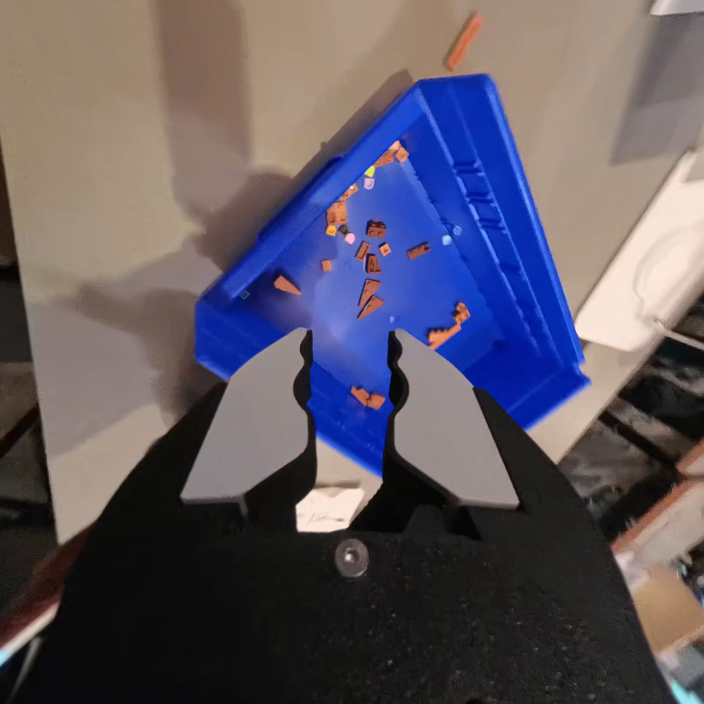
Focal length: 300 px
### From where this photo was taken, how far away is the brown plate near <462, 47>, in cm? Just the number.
21.5

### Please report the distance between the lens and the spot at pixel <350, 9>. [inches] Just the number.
7.6

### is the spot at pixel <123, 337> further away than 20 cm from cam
yep

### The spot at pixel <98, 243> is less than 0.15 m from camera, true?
nope

